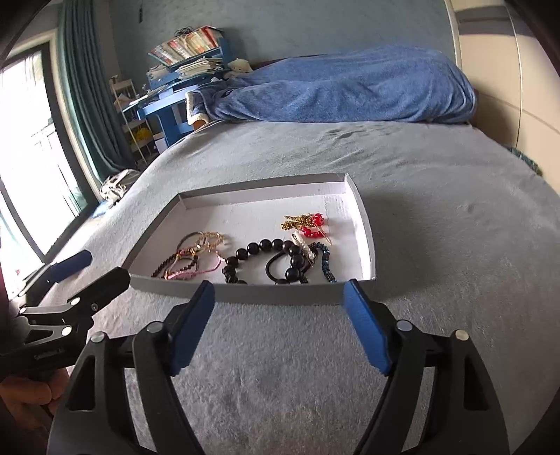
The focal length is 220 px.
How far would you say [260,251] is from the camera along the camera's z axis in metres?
0.254

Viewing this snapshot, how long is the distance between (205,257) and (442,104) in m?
0.951

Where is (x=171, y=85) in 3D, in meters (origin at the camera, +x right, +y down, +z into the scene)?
(-0.736, -1.005, 1.121)

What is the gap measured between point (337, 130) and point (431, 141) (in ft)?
0.989

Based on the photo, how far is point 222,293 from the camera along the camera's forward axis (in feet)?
0.632

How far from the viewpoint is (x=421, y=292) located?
0.169 meters

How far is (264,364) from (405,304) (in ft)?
0.448

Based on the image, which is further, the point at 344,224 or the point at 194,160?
the point at 194,160

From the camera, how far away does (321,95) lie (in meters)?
0.763

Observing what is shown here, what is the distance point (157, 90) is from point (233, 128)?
0.936 m

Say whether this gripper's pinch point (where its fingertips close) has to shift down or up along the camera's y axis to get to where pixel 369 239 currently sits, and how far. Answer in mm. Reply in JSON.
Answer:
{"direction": "up", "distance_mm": 27}

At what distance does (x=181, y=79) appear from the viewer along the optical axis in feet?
3.311

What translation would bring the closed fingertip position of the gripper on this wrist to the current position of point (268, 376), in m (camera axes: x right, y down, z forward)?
(-0.008, 0.080, 0.014)

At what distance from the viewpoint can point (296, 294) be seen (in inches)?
6.95

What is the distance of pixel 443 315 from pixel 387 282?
0.069 metres

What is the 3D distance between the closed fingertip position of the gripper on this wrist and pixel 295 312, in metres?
0.071

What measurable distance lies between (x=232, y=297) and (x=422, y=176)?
15.09 inches

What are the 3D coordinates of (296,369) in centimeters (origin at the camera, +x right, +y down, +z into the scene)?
(1.5, 11.0, 14.4)

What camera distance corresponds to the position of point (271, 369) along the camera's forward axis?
5.79 inches

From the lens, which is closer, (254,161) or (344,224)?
(344,224)

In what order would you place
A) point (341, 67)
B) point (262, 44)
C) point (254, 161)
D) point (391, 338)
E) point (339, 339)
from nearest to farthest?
point (391, 338) → point (339, 339) → point (254, 161) → point (341, 67) → point (262, 44)

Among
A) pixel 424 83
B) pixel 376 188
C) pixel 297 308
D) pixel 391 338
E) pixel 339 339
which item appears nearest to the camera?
pixel 391 338

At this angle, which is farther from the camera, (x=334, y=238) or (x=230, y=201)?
(x=230, y=201)

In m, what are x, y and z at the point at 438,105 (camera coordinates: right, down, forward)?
(0.629, -0.485, 0.559)

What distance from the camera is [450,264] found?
0.181 m

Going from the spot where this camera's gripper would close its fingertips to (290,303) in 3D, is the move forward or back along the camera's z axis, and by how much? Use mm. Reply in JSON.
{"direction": "forward", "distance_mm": 62}

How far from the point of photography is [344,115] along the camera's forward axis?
761 millimetres
